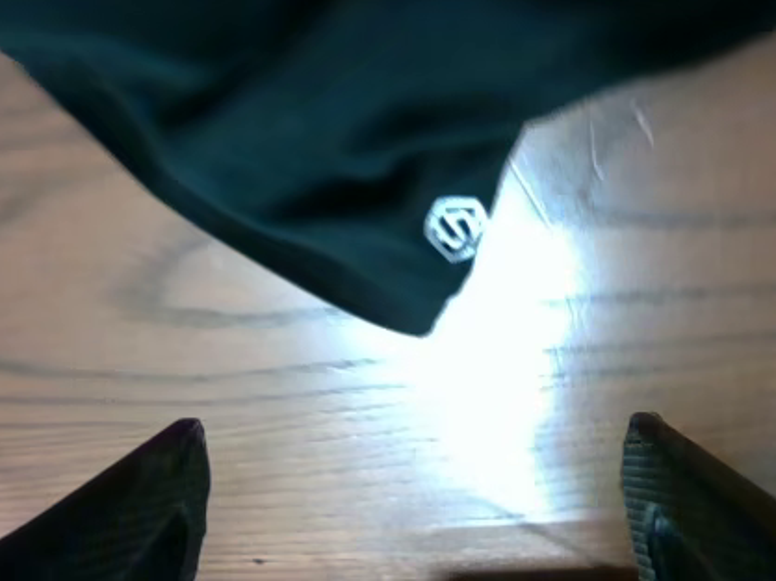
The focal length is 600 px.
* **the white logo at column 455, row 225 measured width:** 0.015 m
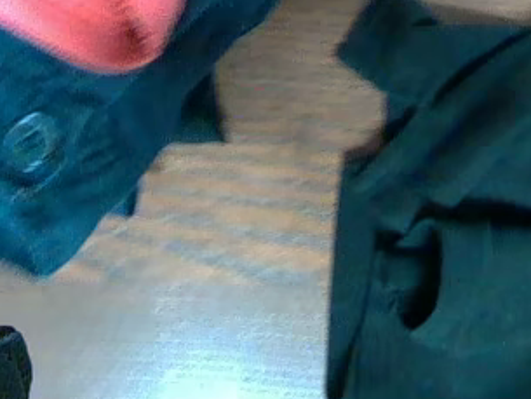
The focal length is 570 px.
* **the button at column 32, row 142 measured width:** 0.019 m
